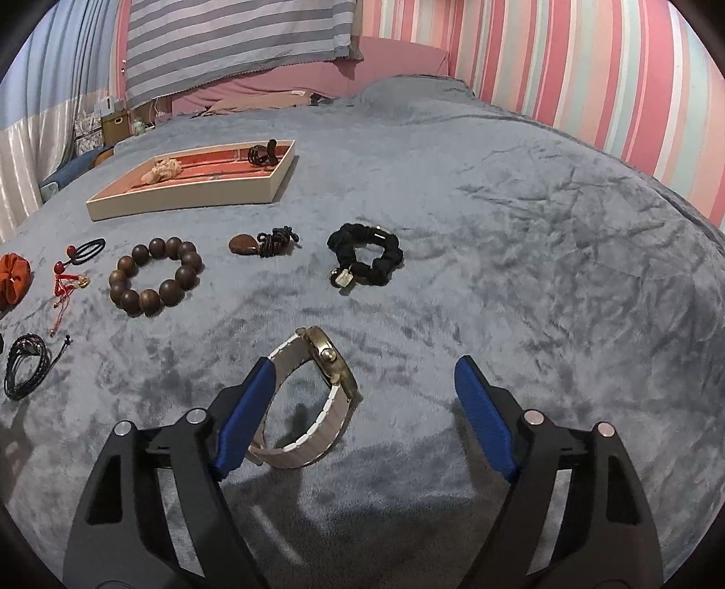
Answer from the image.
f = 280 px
Q: From the gripper camera's point of view, where exactly is the wristwatch? Please answer with x, y, z in m using the axes x forward, y left, z up.
A: [0.144, 0.029, -0.030]
Q: What translation vector, in m, points from the camera to the black scrunchie? Axes: x forward, y left, z up.
A: [0.242, 0.008, 0.048]
